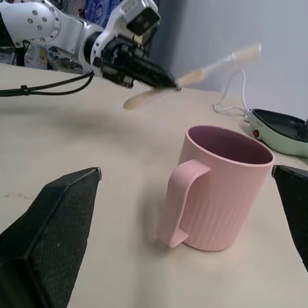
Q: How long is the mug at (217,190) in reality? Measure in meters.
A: 0.120m
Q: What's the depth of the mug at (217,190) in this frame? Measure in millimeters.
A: 202mm
